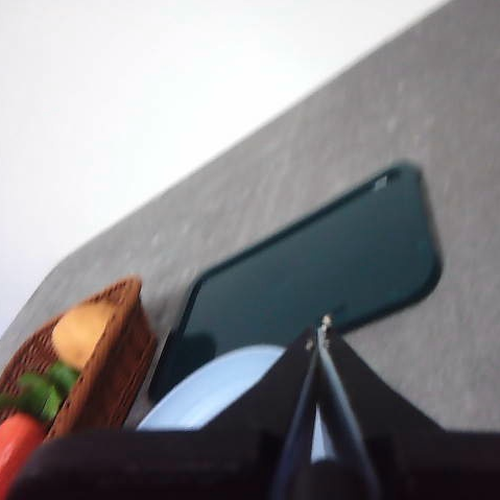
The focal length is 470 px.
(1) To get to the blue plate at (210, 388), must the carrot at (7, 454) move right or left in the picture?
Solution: Right
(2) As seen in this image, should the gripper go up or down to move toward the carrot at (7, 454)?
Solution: Down
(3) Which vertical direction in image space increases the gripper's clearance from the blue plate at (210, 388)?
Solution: Up
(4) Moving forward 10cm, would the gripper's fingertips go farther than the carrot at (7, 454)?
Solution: No
